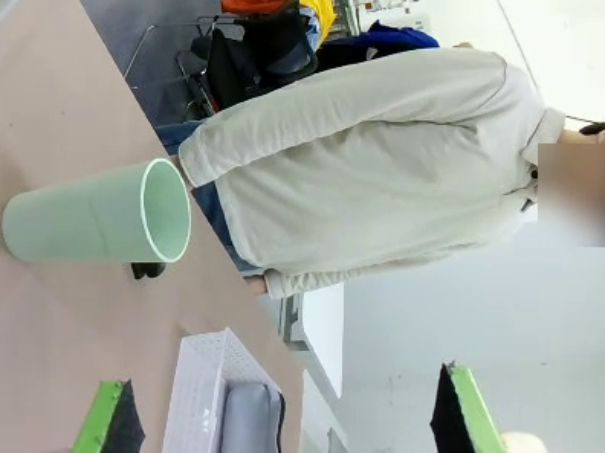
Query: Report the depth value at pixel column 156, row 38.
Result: 2.775 metres
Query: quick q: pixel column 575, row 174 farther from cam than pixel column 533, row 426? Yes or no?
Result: no
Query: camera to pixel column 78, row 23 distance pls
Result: 0.597 metres
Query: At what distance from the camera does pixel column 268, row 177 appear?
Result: 0.979 metres
